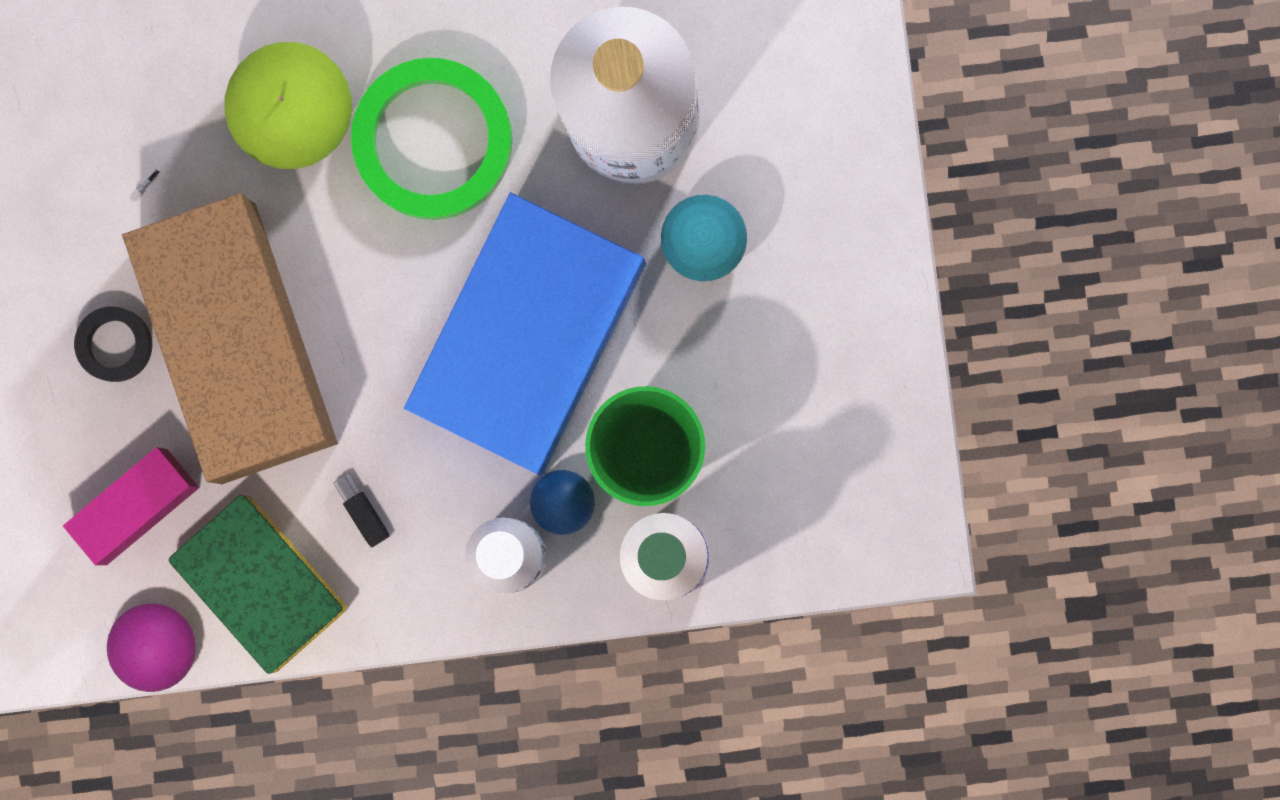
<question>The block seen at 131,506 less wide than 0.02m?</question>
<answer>No</answer>
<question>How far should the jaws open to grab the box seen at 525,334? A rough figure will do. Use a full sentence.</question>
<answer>Measured across, the box seen at 525,334 comes to 0.1m.</answer>
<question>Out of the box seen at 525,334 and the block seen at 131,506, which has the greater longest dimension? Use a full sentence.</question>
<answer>Of the two objects, the box seen at 525,334 and the block seen at 131,506, the larger is the box.</answer>
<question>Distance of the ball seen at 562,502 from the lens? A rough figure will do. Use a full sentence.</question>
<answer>The ball seen at 562,502 appears at a camera distance of 2.8m.</answer>
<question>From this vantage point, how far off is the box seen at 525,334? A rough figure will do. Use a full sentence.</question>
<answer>Along the camera's viewing axis, the box seen at 525,334 is 2.8m out.</answer>
